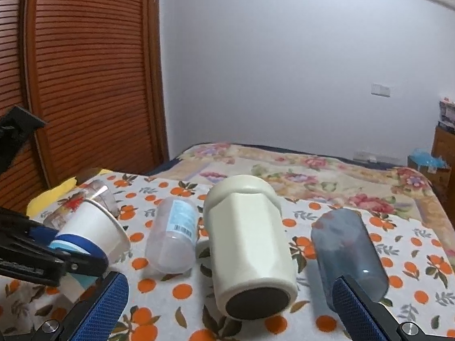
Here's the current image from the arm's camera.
What 3D move in camera directions (left/right, up/down, forward/back) takes the cream mug near <249, 246> to the position of the dark blue tumbler near <348, 250>?
Answer:
Right by 96mm, down by 10mm and forward by 14mm
Does the cream mug exceed the width that fits between gripper fingers opened to 100mm? True or false?
Answer:
False
